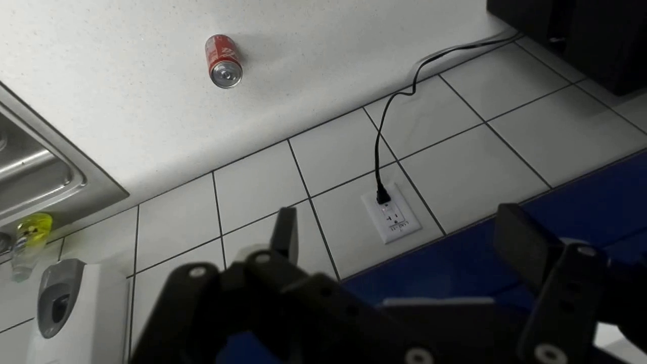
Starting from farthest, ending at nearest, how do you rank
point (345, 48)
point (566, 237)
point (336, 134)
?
point (336, 134) → point (345, 48) → point (566, 237)

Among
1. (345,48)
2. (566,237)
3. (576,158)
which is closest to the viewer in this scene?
(566,237)

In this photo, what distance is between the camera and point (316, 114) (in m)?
0.887

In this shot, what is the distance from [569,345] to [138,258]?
881 millimetres

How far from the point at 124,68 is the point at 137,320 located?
47.8 centimetres

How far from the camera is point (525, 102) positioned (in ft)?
2.584

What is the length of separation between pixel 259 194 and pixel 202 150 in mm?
175

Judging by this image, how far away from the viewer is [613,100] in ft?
2.412

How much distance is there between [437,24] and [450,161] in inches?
12.35

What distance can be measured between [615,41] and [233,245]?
74.8 cm

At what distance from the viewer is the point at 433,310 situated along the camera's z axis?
95mm

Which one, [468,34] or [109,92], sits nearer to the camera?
[109,92]

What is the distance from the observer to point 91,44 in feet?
2.085

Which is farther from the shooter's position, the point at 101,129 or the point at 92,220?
the point at 92,220

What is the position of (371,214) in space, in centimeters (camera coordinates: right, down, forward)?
(8.7, 7.2, 71.9)

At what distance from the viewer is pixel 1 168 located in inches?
33.66

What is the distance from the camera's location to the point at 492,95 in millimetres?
823

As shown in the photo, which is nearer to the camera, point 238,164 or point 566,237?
point 566,237

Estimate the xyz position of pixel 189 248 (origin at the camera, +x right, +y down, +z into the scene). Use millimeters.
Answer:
(-294, 151, 788)

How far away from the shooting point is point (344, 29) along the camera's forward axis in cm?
75.6

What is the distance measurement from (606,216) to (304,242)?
53.3 cm

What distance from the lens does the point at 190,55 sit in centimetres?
70.0

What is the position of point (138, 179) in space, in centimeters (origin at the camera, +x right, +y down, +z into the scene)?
(-44.0, 0.5, 86.3)
